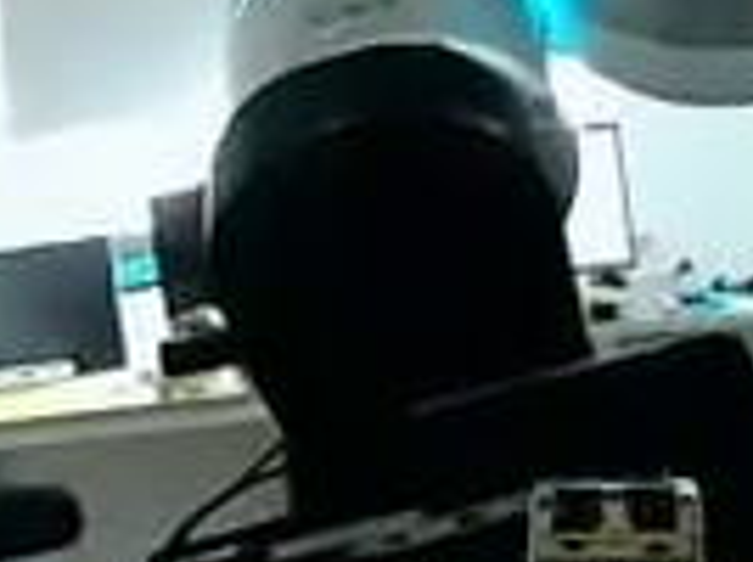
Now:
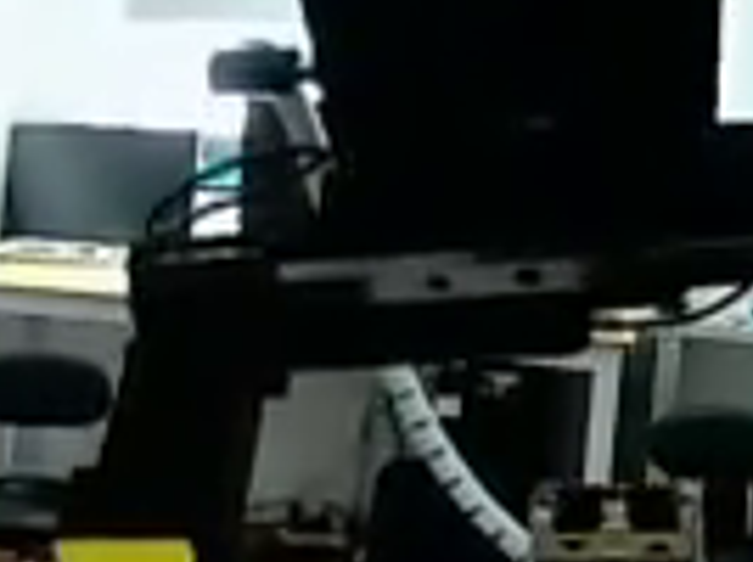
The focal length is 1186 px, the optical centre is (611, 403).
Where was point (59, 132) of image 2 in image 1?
out of view
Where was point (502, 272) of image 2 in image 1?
[446, 520]
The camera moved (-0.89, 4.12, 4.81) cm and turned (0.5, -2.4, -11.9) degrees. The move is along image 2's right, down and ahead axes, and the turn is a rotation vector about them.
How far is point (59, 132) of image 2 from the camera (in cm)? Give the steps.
Same point in image 1: out of view, so can't triangulate
Estimated depth ≈ 293.5 cm
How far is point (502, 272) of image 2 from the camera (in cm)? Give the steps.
Same point in image 1: (446, 520)
Lens distortion: small
With the camera's turn undone = (446, 520) rotated by (-0.5, 2.4, 11.9) degrees = (474, 498)
Parallax in y = 498 − 272 = 226 px
Pixels from centre = 498 − 403 = 95 px
Depth = (focal length × move down − pixels from centre × move ahead) ÷ parallax = (1186 × 4.12 − 95 × 4.81) ÷ 226 = (4886.32 − 456.95) ÷ 226 = 4429.37 ÷ 226 = 19.6 cm
